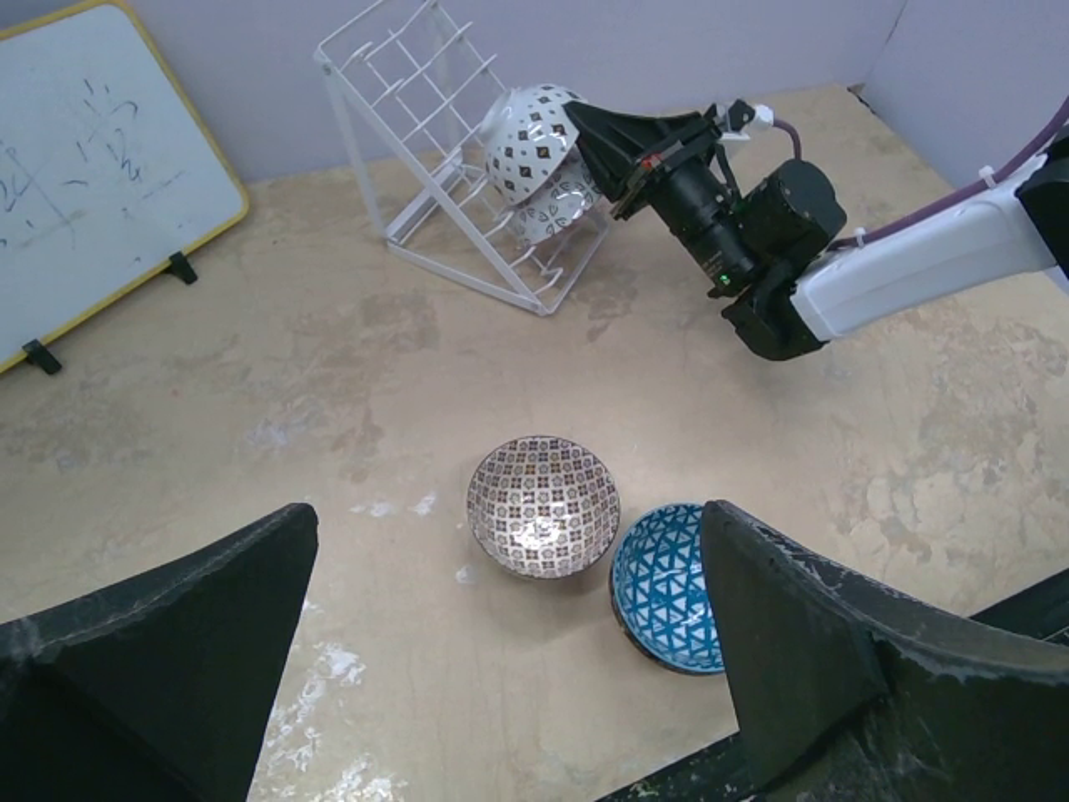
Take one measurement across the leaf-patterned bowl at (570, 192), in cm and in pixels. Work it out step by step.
True span: about 4.0 cm
Edge pixels: (540, 189), (572, 221)
Span in the image = sqrt((572 - 540)^2 + (221 - 189)^2) = 45 px
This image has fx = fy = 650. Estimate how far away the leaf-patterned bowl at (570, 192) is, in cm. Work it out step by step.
Depth = focal length * true span / span in the image = 650 * 4.0 / 45 = 57.8 cm
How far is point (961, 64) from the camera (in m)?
0.844
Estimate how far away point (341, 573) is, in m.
0.505
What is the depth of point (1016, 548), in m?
0.567
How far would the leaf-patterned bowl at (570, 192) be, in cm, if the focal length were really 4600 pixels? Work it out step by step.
Depth = focal length * true span / span in the image = 4600 * 4.0 / 45 = 408.9 cm
